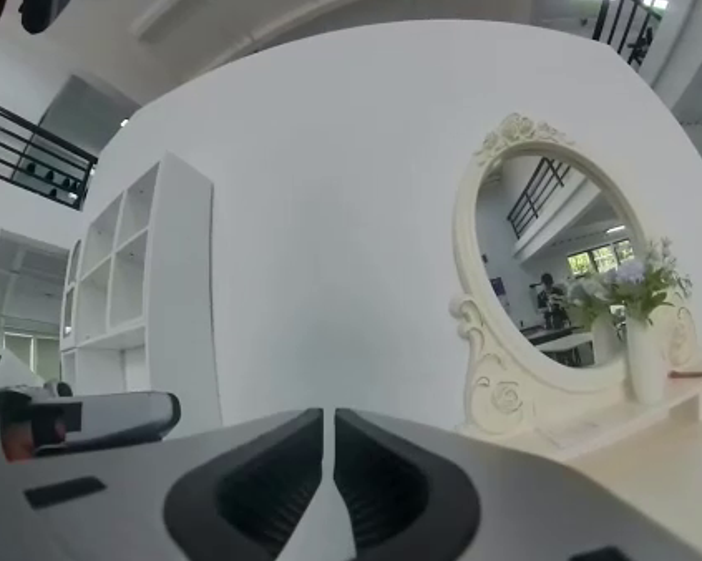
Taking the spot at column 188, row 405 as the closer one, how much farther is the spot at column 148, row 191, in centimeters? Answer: Something like 23.1cm.
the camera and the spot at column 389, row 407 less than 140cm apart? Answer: Yes.
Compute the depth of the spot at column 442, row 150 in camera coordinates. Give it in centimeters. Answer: The spot at column 442, row 150 sits about 68.1cm away.
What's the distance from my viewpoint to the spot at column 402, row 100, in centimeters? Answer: Somewhere near 76.4cm.
